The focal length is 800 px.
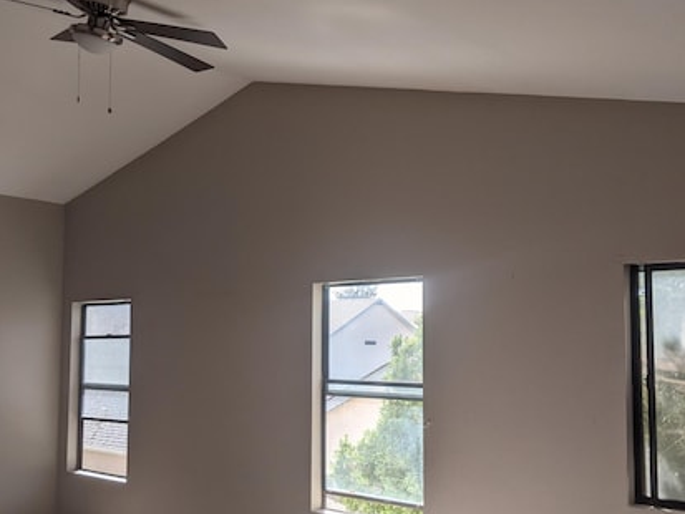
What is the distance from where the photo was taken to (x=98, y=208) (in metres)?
6.97

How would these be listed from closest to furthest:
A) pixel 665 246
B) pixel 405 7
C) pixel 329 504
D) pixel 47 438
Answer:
pixel 405 7 < pixel 665 246 < pixel 329 504 < pixel 47 438

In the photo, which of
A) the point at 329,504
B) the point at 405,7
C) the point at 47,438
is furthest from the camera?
the point at 47,438

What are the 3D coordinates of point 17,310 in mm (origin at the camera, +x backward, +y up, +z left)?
(-6856, -473, 2855)

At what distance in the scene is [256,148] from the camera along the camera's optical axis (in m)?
5.77

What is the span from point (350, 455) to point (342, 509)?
14.0 inches

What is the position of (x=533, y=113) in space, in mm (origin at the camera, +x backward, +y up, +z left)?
(-4424, 773, -1025)

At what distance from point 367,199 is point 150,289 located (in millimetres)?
2253

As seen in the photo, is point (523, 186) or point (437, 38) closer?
point (437, 38)

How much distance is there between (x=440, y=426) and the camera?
460cm

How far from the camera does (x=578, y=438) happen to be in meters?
4.08

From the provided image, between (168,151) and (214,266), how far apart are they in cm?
113

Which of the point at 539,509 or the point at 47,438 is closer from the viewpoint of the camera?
the point at 539,509

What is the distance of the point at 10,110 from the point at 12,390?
8.33ft

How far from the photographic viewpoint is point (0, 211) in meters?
6.80

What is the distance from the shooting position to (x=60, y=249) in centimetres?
724

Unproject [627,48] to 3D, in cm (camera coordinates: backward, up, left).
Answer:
(-307, 77, -106)

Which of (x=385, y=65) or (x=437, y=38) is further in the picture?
(x=385, y=65)

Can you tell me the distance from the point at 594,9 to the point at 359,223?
8.56ft

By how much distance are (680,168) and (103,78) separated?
371cm

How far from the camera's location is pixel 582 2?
2.64 metres

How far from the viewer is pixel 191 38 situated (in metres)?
3.44

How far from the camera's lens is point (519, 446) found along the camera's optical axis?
14.0 ft
